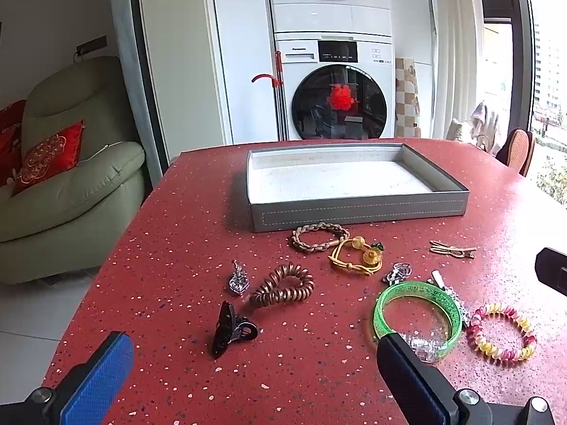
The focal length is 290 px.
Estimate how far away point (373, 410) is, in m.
0.155
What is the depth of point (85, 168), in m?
0.930
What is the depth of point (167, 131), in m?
1.126
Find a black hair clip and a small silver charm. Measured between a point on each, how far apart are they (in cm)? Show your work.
Black hair clip: at (233, 328), depth: about 20.1 cm
Small silver charm: at (238, 281), depth: about 26.5 cm
Offset in the image plane: about 2.7 cm
Depth offset = 26.5 - 20.1 = 6.4 cm
Distance = sqrt(offset in the image plane^2 + depth offset^2) = sqrt(2.7^2 + 6.4^2) = 6.9 cm
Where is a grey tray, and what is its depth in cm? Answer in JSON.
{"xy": [354, 182], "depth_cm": 41.5}
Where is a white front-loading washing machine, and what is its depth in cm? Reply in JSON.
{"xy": [338, 86], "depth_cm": 122.2}
